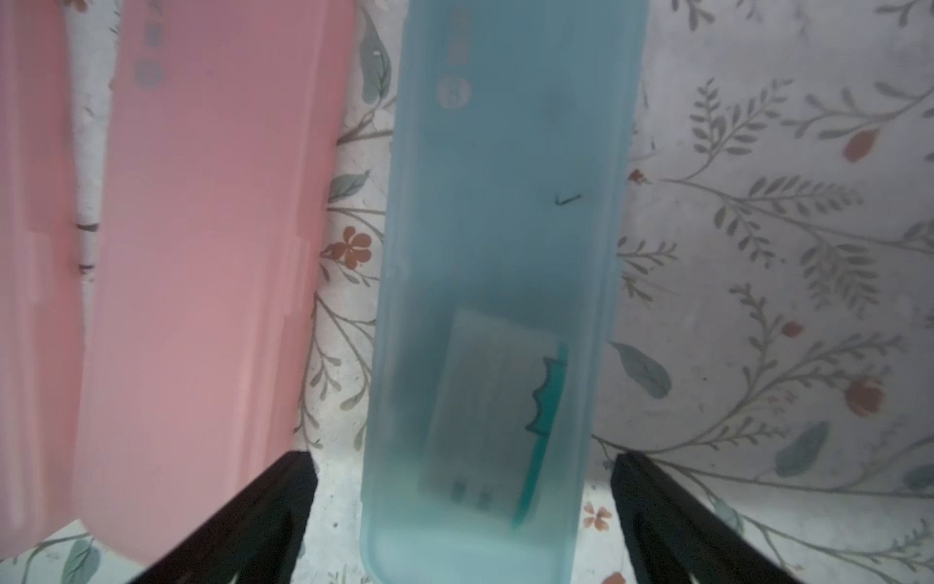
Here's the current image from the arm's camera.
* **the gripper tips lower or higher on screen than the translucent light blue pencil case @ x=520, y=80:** Lower
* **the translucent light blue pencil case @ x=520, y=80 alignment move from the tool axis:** Right 2.0 cm; up 9.8 cm
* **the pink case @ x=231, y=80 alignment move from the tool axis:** Left 9.2 cm; up 9.9 cm
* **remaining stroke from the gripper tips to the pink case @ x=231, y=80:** 8.6 cm
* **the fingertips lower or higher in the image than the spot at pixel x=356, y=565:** Higher
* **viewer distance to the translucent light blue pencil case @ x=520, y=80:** 12.0 cm
